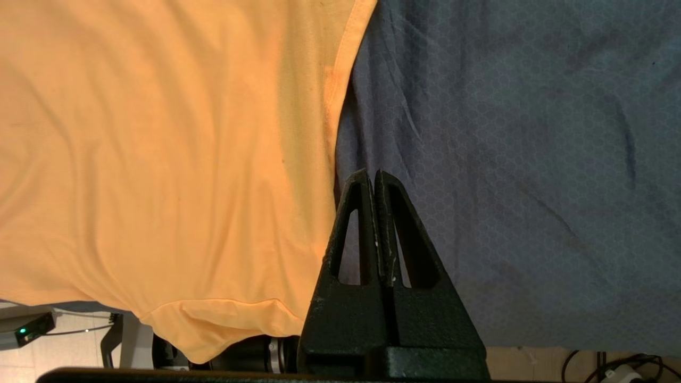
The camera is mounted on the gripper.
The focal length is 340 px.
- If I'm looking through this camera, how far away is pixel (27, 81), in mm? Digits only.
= 279
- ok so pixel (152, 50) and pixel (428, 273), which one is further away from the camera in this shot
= pixel (152, 50)
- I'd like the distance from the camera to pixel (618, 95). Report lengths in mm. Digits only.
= 238
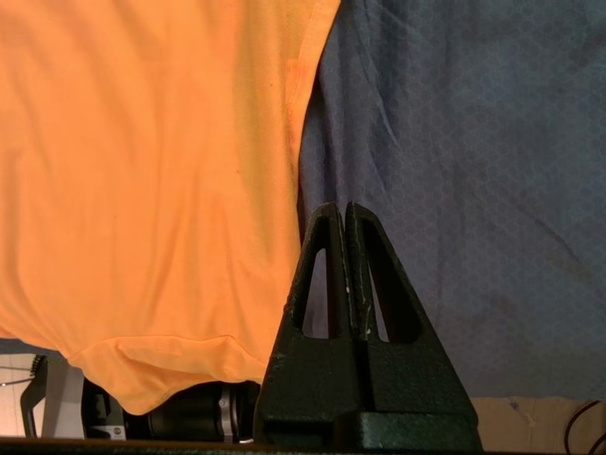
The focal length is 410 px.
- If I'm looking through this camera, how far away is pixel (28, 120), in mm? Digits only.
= 283
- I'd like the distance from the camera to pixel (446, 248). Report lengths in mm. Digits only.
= 258
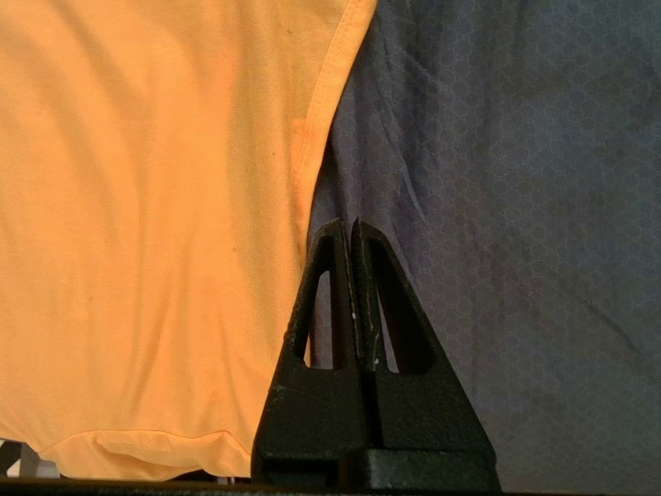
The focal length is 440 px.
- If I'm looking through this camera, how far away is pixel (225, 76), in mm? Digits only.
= 224
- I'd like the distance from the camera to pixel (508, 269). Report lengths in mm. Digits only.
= 236
